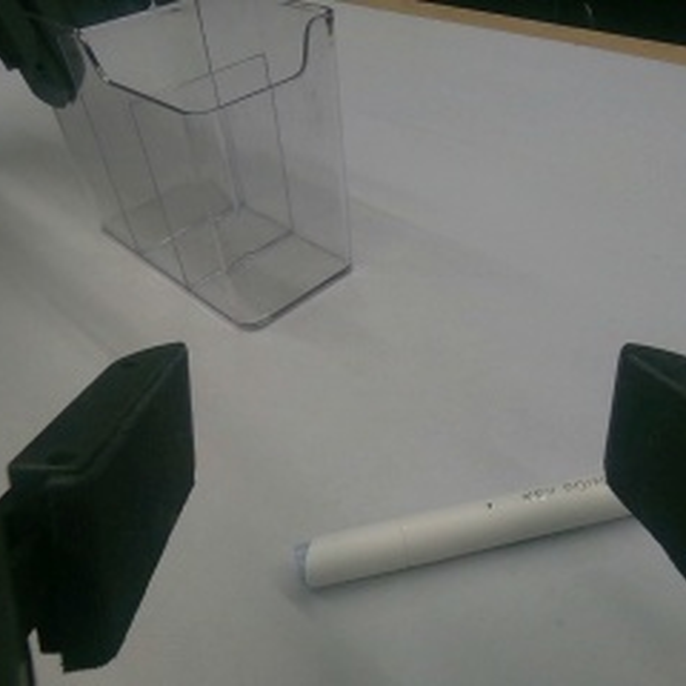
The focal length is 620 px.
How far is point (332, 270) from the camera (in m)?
0.259
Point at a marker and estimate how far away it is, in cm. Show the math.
Position in the image: (455, 535)
Opposite edges: (458, 507), (468, 551)
Size in the image = √((468 - 458)² + (551 - 507)²) = 45 px
Physical size ≈ 1.1 cm
Depth = focal length × physical size / size in the image = 620 × 1.1 / 45 = 15.2 cm
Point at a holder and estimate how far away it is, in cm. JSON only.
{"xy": [210, 158], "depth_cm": 19.3}
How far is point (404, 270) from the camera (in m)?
0.264
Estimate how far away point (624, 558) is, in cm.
16.0
